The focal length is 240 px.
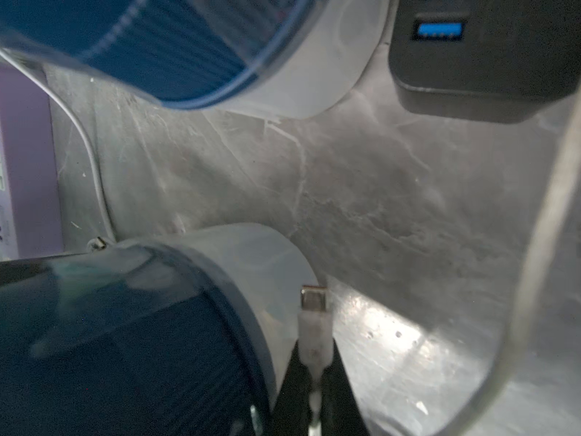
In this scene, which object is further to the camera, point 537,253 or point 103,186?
point 103,186

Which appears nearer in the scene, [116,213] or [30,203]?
[116,213]

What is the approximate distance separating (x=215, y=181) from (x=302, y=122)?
0.065 meters

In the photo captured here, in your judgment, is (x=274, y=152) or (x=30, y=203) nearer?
(x=274, y=152)

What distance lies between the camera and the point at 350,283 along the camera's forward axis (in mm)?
118

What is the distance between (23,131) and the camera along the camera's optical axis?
222 mm

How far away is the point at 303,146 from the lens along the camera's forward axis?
11.9cm

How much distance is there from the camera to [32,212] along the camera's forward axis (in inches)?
9.43

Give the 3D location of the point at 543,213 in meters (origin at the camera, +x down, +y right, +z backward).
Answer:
(-0.002, 0.089, -0.079)

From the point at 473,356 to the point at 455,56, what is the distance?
10.5 cm

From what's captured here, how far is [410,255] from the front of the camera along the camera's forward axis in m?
0.103

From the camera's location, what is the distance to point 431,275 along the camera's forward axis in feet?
0.328

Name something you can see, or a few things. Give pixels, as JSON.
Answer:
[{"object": "white plug", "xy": [312, 302]}]

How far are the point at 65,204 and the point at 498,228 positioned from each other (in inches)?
13.04

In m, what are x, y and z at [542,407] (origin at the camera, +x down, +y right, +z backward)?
(0.068, 0.097, -0.088)

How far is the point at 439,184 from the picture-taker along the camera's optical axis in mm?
93

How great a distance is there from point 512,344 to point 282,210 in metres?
0.111

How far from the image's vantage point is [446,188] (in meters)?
0.092
